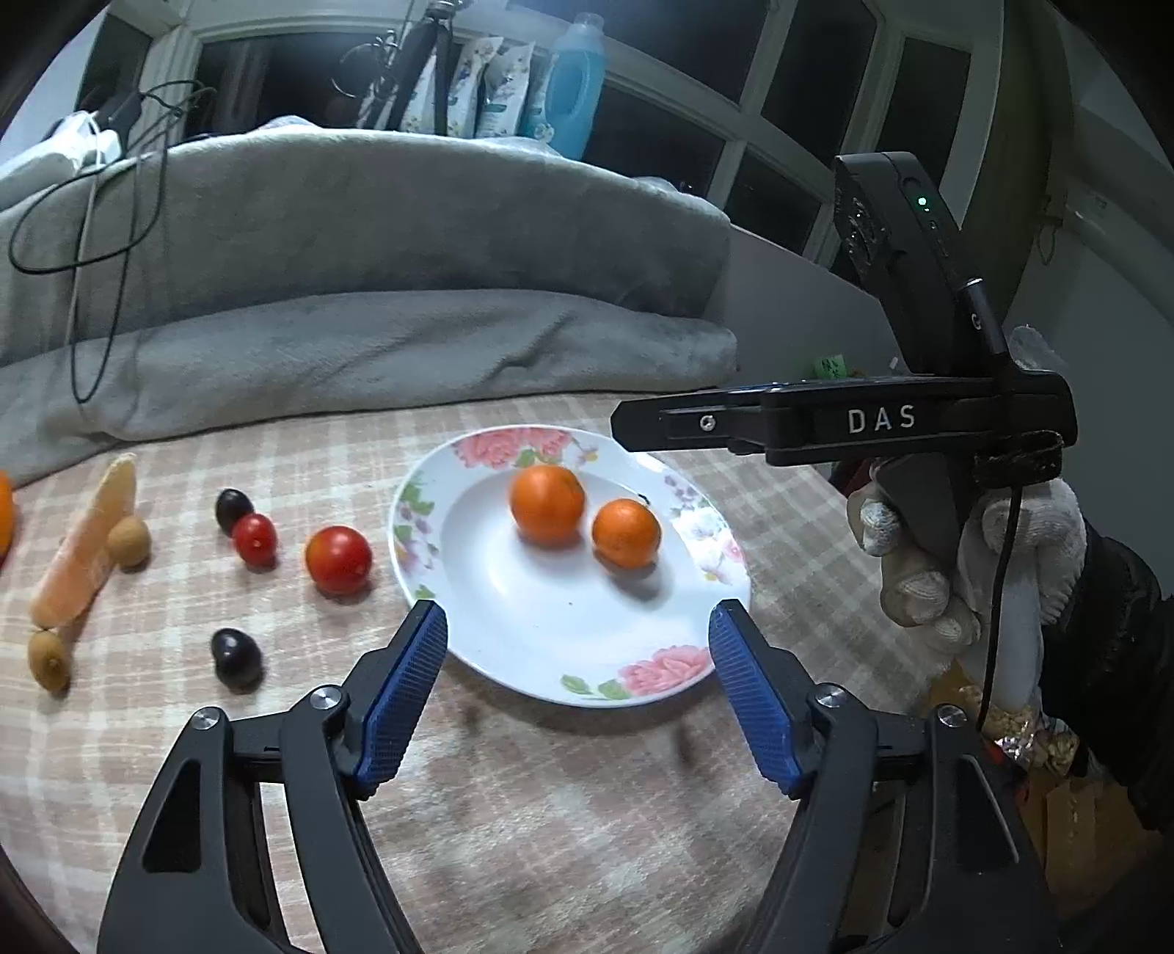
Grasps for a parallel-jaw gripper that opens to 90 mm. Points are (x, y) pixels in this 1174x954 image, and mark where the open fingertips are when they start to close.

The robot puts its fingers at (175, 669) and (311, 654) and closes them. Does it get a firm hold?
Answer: Yes

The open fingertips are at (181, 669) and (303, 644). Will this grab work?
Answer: Yes

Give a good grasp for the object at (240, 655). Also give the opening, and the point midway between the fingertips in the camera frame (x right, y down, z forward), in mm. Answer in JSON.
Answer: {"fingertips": [[203, 691], [278, 634]], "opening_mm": 46, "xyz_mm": [-139, 72, 136]}

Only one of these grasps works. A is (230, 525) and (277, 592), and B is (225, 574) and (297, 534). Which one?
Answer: B

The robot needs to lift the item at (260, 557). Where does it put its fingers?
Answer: [[221, 566], [298, 536]]

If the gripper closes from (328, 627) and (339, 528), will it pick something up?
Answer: Yes

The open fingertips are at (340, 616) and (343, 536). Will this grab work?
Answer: Yes

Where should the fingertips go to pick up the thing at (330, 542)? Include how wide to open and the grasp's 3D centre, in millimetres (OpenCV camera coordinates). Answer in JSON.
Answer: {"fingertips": [[306, 525], [346, 643]], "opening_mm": 73, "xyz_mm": [-117, 41, 180]}

